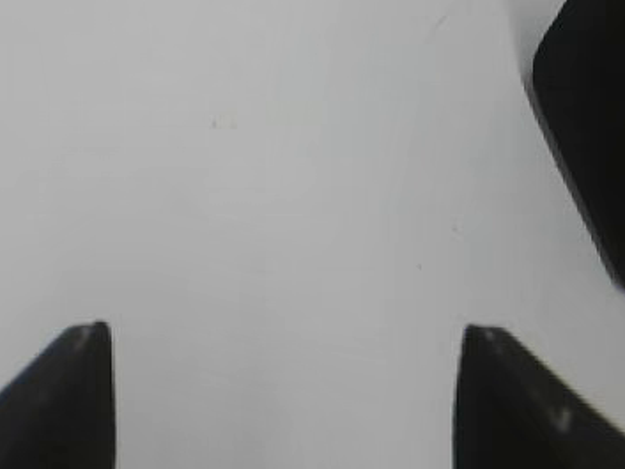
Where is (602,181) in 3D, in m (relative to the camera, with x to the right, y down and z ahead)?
(0.124, -0.023, 0.381)

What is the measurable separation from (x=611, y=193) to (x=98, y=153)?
0.23 meters

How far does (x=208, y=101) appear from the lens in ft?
1.39

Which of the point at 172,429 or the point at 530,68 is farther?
the point at 530,68

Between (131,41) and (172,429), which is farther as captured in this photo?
(131,41)

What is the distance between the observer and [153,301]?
35.5cm

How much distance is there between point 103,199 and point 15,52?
0.373 feet

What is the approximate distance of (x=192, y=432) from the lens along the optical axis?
0.32 metres

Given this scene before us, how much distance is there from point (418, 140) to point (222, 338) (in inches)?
5.54

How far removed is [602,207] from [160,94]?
0.21m

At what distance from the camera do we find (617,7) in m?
0.36

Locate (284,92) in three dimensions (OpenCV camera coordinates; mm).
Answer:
(-14, -71, 432)

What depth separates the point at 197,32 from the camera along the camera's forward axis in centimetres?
45.6

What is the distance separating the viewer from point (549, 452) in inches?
3.64

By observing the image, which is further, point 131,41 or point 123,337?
point 131,41

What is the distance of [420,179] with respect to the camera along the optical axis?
1.318 feet

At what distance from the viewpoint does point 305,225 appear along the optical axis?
382mm

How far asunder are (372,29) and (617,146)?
0.15 meters

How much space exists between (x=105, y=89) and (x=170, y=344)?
0.489 feet

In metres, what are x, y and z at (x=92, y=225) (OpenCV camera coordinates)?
(-0.096, -0.004, 0.376)

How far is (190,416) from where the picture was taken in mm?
326
